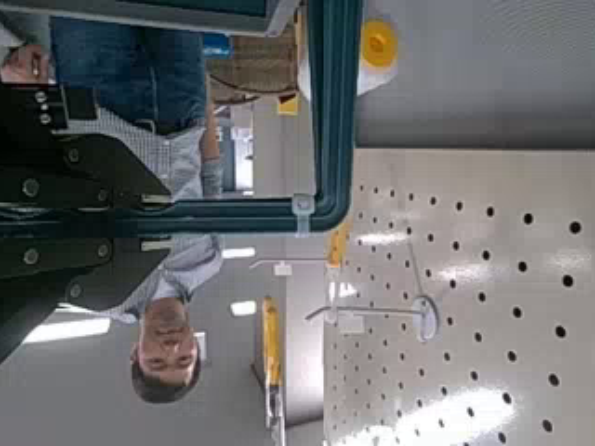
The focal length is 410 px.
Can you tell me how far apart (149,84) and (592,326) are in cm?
121.5

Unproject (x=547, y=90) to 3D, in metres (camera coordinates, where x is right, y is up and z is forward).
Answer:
(0.158, 0.084, 0.241)

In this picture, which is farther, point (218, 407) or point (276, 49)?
point (218, 407)

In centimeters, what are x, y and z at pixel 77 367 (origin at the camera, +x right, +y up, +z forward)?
(-167.2, -110.5, 320.7)

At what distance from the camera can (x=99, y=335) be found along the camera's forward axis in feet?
11.08

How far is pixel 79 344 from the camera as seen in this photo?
3.32 metres

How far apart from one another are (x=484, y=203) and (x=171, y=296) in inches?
50.82

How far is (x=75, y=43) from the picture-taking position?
3.587 feet

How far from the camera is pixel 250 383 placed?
339.4 cm

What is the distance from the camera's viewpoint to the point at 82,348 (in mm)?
3312

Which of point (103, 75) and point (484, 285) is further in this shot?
point (103, 75)

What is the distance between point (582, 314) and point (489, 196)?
0.09 meters

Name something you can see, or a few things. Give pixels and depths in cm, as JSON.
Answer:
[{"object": "handle", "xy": [244, 214], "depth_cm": 13.4}, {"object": "person", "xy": [142, 75], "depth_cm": 116.0}]

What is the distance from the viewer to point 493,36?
0.919 ft

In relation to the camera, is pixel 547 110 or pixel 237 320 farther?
pixel 237 320

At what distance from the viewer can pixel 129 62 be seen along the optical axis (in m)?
1.14

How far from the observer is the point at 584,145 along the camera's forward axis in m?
0.22

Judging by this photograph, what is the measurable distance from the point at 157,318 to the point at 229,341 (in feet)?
8.73
